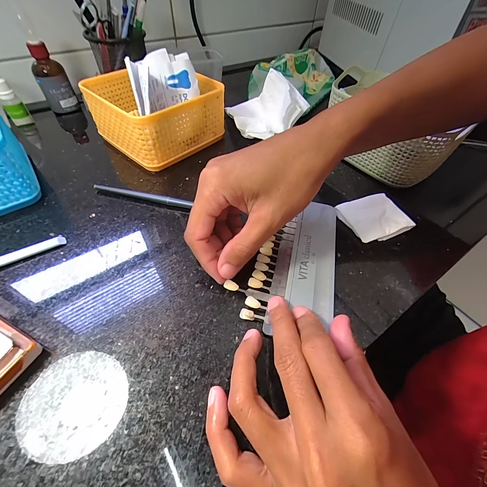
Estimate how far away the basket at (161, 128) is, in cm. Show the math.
Edge pixels: (79, 90), (224, 90)
Physical span ≈ 18.8 cm
Span in the image = 224 − 79 = 145 px
Focal length ≈ 250 px
Distance = focal length × physical span / span in the image = 250 × 18.8 / 145 = 32.4 cm
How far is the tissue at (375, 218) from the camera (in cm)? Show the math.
Edge pixels: (335, 207), (415, 225)
Physical span ≈ 8.4 cm
Span in the image = √((415 − 335)² + (225 − 207)²) = 82 px
Distance = focal length × physical span / span in the image = 250 × 8.4 / 82 = 25.6 cm
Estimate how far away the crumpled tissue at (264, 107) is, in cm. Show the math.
Edge pixels: (241, 135), (295, 87)
Physical span ≈ 10.2 cm
Span in the image = √((295 − 241)² + (135 − 87)²) = 72 px
Distance = focal length × physical span / span in the image = 250 × 10.2 / 72 = 35.4 cm
